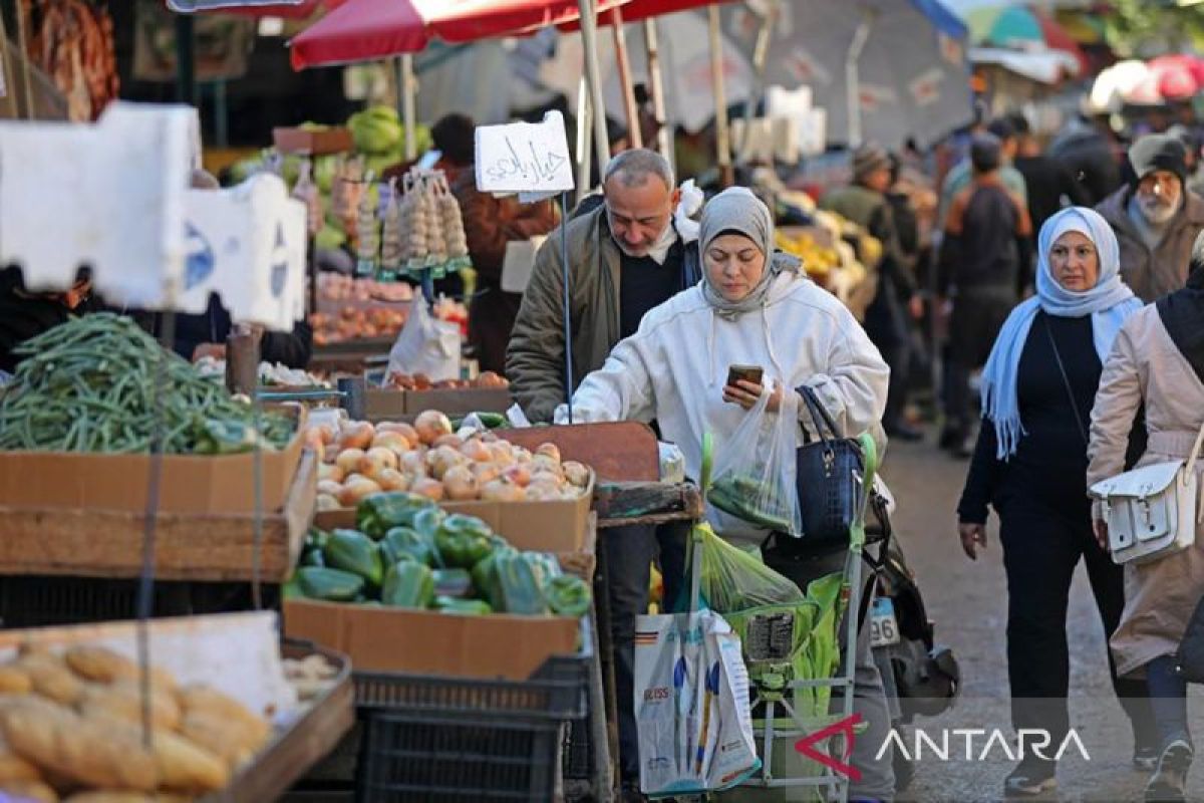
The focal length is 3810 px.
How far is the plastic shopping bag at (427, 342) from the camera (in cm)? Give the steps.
Edges: (420, 291), (420, 377)
Physical span ~ 34.8 cm
Span in pixels = 377 - 291 = 86 px
Depth = focal length * physical span / span in pixels = 3810 * 34.8 / 86 = 1541.7 cm
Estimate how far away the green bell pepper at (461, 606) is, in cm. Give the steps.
Edges: (436, 603), (491, 608)
Physical span ~ 11.6 cm
Span in pixels = sqrt((491 - 436)**2 + (608 - 603)**2) = 55 px
Depth = focal length * physical span / span in pixels = 3810 * 11.6 / 55 = 803.6 cm
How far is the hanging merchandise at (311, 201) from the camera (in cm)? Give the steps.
Edges: (299, 163), (317, 235)
Physical span ~ 35.3 cm
Span in pixels = sqrt((317 - 299)**2 + (235 - 163)**2) = 74 px
Depth = focal length * physical span / span in pixels = 3810 * 35.3 / 74 = 1817.5 cm
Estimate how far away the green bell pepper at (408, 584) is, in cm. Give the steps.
Edges: (382, 585), (434, 585)
Physical span ~ 11.0 cm
Span in pixels = 434 - 382 = 52 px
Depth = focal length * physical span / span in pixels = 3810 * 11.0 / 52 = 806.0 cm
